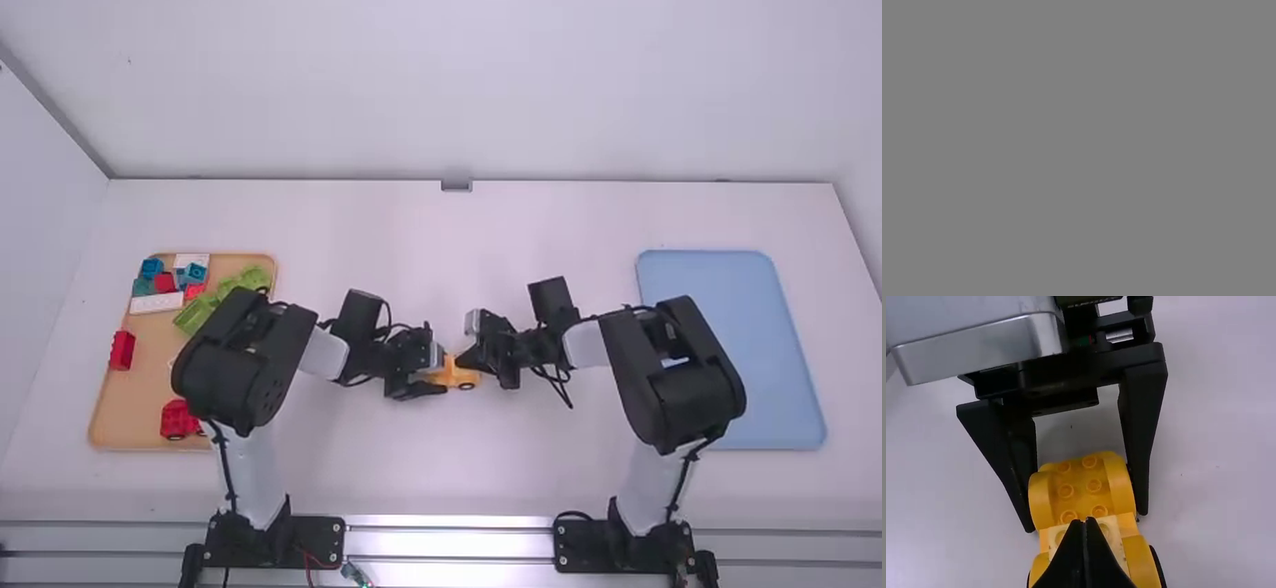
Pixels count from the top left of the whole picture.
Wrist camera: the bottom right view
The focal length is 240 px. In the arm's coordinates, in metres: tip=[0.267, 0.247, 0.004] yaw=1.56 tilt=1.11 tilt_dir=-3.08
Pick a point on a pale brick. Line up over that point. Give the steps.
Pale brick: at (1114, 529)
Going straight down, the gripper lands at: (1096, 557)
Offset right in the image ≈ 0.012 m
Offset up in the image ≈ 0.004 m
Image right, in the arm's axes = (cos(yaw), sin(yaw)) = (cos(1.56), sin(1.56)) = (0.011, 1.000)
Image up, in the arm's axes = (-sin(yaw), cos(yaw)) = (-1.000, 0.011)
Move = offset right · image right + offset up · image up = 0.012 · (0.011, 1.000) + 0.004 · (-1.000, 0.011) = (-0.004, 0.012) m
Target = tip + move = (0.267, 0.247) + (-0.004, 0.012) = (0.263, 0.259) m
Length of the move = √((-0.004)² + 0.012²) = 0.013 m
Lined up before the move (within 0.02 m)? 0.013 < 0.02, so yes
